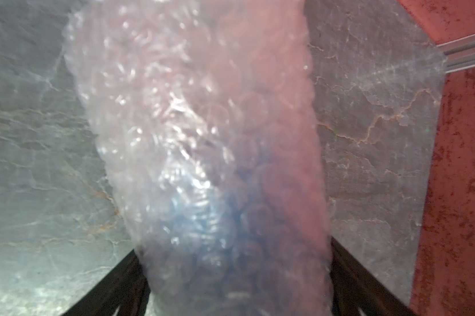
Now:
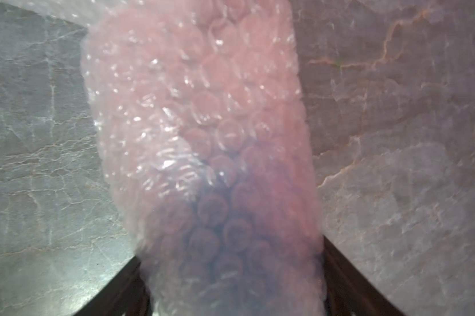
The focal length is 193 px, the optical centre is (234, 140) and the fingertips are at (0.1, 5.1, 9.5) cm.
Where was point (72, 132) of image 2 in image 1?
[68, 105]
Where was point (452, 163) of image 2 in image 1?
[392, 242]
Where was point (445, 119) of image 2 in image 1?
[394, 204]
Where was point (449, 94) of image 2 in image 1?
[401, 185]
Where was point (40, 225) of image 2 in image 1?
out of view
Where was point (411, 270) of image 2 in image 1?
out of view
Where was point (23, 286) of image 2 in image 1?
out of view
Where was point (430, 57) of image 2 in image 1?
[394, 151]
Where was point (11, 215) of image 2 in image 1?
out of view
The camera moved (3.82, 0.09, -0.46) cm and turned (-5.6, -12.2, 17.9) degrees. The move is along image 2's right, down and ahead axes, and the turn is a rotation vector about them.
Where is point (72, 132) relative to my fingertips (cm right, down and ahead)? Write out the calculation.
Match in image 1: (68, 105)
Lens distortion: small
Without the rotation = (68, 105) rotated by (5.6, 12.2, -17.9) degrees = (123, 132)
Parallax in x = 123 - 72 = 51 px
Pixels from centre = 123 - 234 = -111 px
Depth = (focal length * move right - pixels from centre * move ahead) / parallax = (193 * 3.82 - (-111) * (-0.46)) / 51 = (737.26 - 51.06) / 51 = 686.2 / 51 = 13.5 cm
Right of the camera = (x - centre x) * depth / focal length = (72 - 234) * 13.5 / 193 = -11.3 cm
Down from the camera = (y - centre y) * depth / focal length = (132 - 140) * 13.5 / 193 = -0.6 cm
From the fingertips = (right, down, depth) - fingertips = (-11.3, -0.6, 13.5) - (0.1, 5.1, 9.5) = (-11.4, -5.7, 4.0) cm
Between the fingers? no
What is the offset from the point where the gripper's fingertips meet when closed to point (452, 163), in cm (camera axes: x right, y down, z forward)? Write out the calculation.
Match in image 1: (392, 242)
Lens distortion: small
Without the rotation = (392, 242) rotated by (5.6, 12.2, -17.9) degrees = (496, 171)
Parallax in x = 496 - 452 = 44 px
Pixels from centre = 496 - 234 = 262 px
Depth = (focal length * move right - pixels from centre * move ahead) / parallax = (193 * 3.82 - 262 * (-0.46)) / 44 = (737.26 - (-120.52)) / 44 = 857.78 / 44 = 19.5 cm
Right of the camera = (x - centre x) * depth / focal length = (452 - 234) * 19.5 / 193 = 22.0 cm
Down from the camera = (y - centre y) * depth / focal length = (163 - 140) * 19.5 / 193 = 2.3 cm
From the fingertips = (right, down, depth) - fingertips = (22.0, 2.3, 19.5) - (0.1, 5.1, 9.5) = (21.9, -2.8, 10.0) cm
Between the fingers? no
